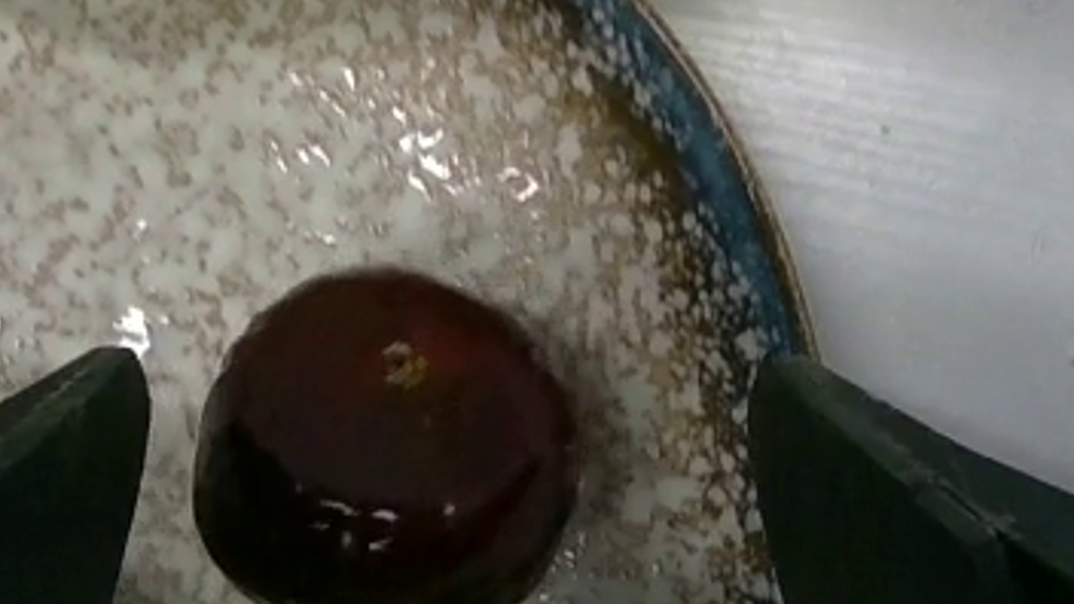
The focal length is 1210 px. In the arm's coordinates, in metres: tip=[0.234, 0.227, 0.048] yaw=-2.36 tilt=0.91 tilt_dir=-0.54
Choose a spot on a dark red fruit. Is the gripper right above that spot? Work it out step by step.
Dark red fruit: pixel (389, 428)
Spot straight below the gripper: (466, 368)
Offset right in the picture ≈ -0.008 m
Offset up in the picture ≈ -0.007 m
Picture right, in the arm's axes = (cos(yaw), sin(yaw)) = (cos(-2.36), sin(-2.36)) = (-0.710, -0.704)
Picture up, in the arm's axes = (-sin(yaw), cos(yaw)) = (0.704, -0.710)
Move = offset right * picture right + offset up * picture up = -0.008 * (-0.710, -0.704) + (-0.007) * (0.704, -0.710) = (0.001, 0.011) m
New position = tip + move = (0.234, 0.227) + (0.001, 0.011) = (0.235, 0.238) m
Distance to move = sqrt(0.001^2 + 0.011^2) = 0.011 m
Lined up (within 0.02 m)? 0.011 < 0.02, so yes
